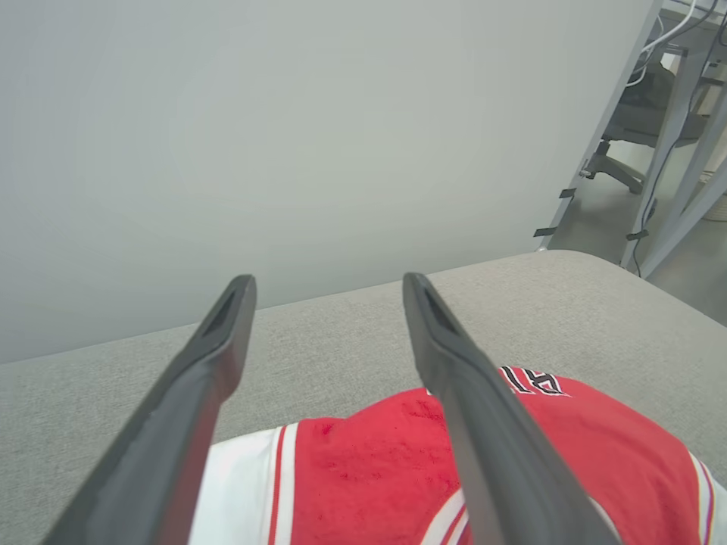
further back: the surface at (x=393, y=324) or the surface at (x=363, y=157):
the surface at (x=363, y=157)
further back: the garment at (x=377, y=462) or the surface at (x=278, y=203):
the surface at (x=278, y=203)
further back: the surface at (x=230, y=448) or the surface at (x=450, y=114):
the surface at (x=450, y=114)
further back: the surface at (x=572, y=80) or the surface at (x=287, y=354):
the surface at (x=572, y=80)
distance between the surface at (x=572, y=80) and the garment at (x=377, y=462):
650 millimetres
